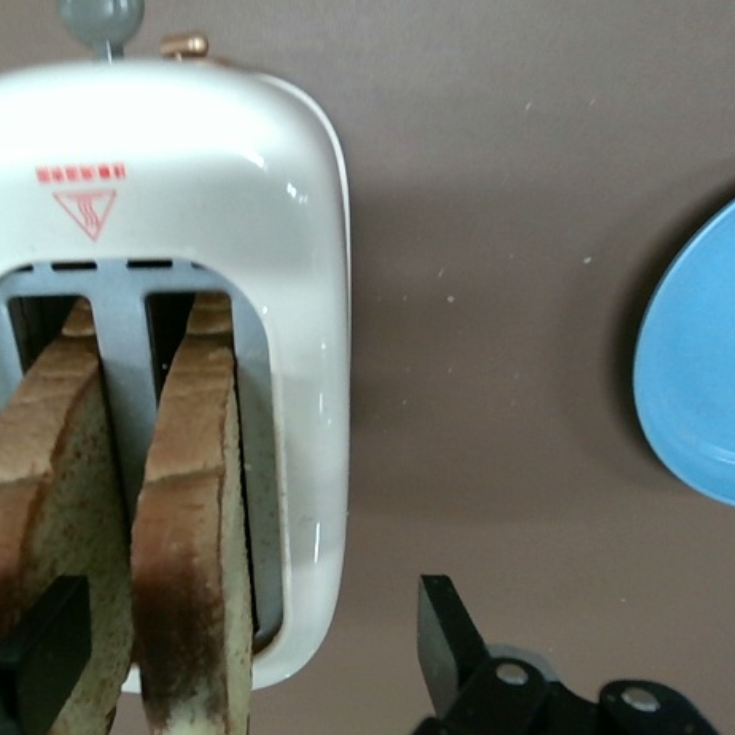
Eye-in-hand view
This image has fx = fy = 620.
Would you say the bread slice at pixel (190,560) is left or right of the gripper? Reply in plain English. -> In the photo, the bread slice at pixel (190,560) is found to the left of the gripper.
Ignoring left-right and up-down, how far ahead of the fingers along the gripper's pointing direction is the blue plate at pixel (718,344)? Reply in plain English. -> The forward offset of the blue plate from the gripper's fingertips along the approach axis is 6.7 inches.
Tell me whether the blue plate is left or right of the end effector. Reply in plain English. -> To center on the blue plate, the arm must translate right.
Depth reading at the bread slice at pixel (190,560)? Reply in plain English. -> Seen from the camera, the bread slice at pixel (190,560) lies at a depth of 5.1 inches.
